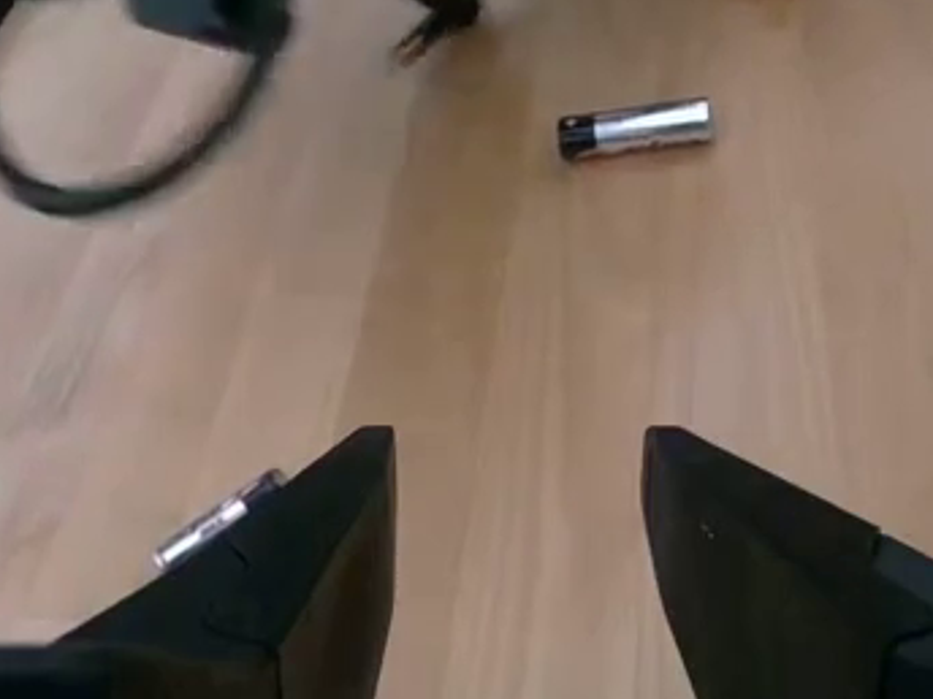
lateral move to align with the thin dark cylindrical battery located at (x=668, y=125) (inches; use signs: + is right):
2.2
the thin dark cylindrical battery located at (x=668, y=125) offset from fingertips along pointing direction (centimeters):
18.6
